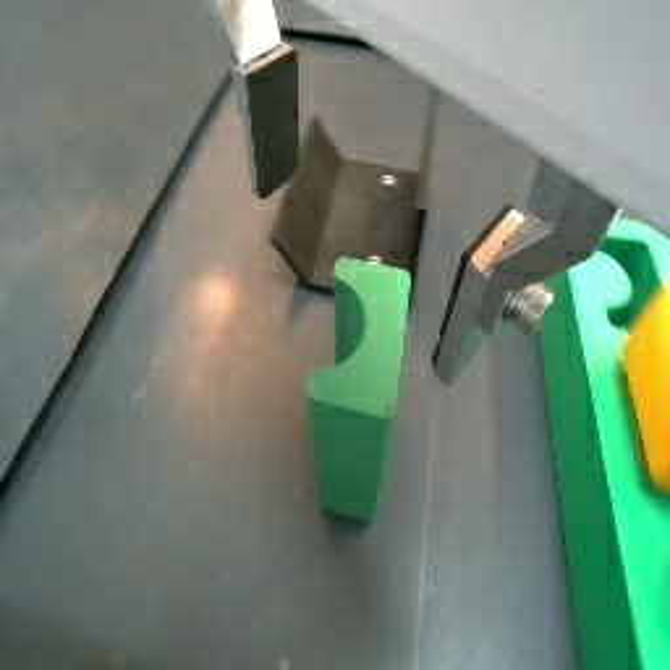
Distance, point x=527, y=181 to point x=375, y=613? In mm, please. 312mm
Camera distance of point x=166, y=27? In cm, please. 40.4cm
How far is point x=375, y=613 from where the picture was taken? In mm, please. 218mm
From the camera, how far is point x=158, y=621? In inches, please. 8.5in
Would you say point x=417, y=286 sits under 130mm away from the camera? nope
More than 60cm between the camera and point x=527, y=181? nope
